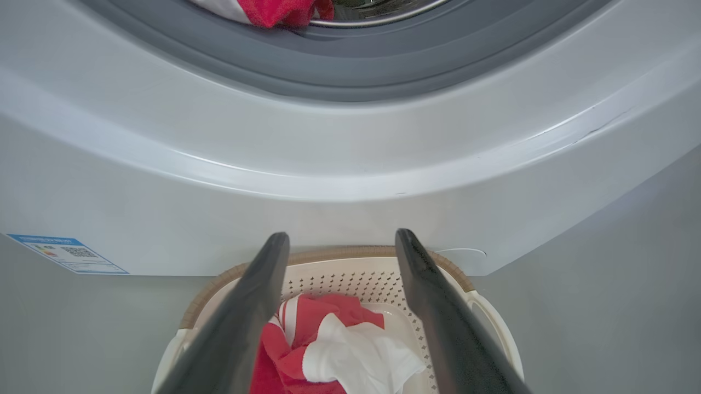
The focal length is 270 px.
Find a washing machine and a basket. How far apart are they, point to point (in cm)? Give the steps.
Washing machine: at (456, 119), depth ≈ 17.6 cm
Basket: at (354, 270), depth ≈ 30.3 cm
Offset in the image plane ≈ 15.3 cm
Depth offset = 30.3 - 17.6 = 12.7 cm
Total distance = √(offset in the image plane² + depth offset²) = √(15.3² + 12.7²) = 19.9 cm
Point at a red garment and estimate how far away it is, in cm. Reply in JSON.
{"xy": [278, 375], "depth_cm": 26.7}
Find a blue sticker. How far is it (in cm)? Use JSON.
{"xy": [64, 250], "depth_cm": 25.4}
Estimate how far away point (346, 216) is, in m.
0.24
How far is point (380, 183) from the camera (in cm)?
21.6
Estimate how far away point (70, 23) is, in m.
0.11
